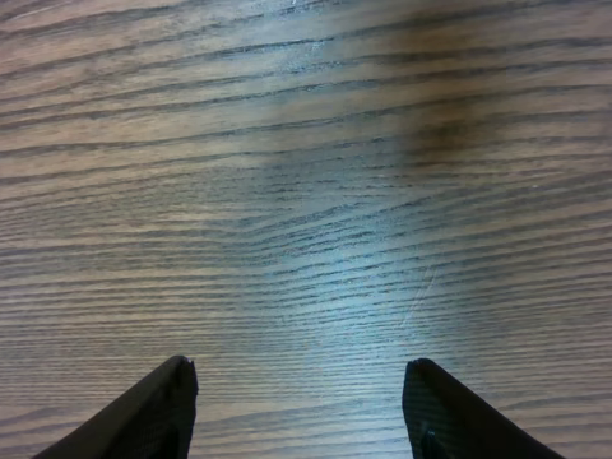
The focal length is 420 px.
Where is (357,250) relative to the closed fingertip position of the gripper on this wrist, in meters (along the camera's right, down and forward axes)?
(0.019, -0.027, 0.044)

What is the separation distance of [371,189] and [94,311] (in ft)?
0.411

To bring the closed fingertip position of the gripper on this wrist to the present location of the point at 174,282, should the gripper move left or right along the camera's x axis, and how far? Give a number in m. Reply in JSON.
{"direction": "left", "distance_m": 0.048}

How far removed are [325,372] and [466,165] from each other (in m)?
0.099

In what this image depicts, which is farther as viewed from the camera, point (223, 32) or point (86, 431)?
point (223, 32)

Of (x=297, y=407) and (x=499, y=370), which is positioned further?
(x=297, y=407)

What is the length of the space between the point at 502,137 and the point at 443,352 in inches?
3.24

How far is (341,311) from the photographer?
153 mm

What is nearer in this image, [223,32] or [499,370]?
[223,32]

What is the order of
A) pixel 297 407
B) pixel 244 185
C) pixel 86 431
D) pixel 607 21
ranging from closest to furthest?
1. pixel 86 431
2. pixel 607 21
3. pixel 244 185
4. pixel 297 407

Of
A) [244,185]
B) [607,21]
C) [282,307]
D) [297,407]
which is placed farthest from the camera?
[297,407]

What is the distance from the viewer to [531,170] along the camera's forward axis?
4.66 inches

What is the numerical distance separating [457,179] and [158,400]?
0.321 feet

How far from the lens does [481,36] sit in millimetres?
104

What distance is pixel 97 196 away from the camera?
14.3 cm

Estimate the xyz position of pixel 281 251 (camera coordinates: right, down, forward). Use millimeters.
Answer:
(-9, 8, 144)

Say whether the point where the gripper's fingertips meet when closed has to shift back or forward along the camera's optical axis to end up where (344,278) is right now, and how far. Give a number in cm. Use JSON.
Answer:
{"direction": "forward", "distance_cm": 5.1}

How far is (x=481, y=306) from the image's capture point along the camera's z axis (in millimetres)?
143

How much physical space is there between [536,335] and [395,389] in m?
0.057

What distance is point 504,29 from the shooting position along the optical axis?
0.103 metres

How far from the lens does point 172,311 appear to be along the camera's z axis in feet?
0.538

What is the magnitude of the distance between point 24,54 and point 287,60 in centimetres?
8.0

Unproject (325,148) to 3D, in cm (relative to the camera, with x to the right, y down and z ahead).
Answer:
(0.6, -2.4, 12.3)

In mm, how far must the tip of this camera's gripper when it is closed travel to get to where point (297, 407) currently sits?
97

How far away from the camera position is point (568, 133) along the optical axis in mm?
112

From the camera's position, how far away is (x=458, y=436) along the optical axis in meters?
0.066

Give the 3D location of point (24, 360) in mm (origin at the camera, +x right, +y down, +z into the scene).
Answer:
(-134, 62, 193)
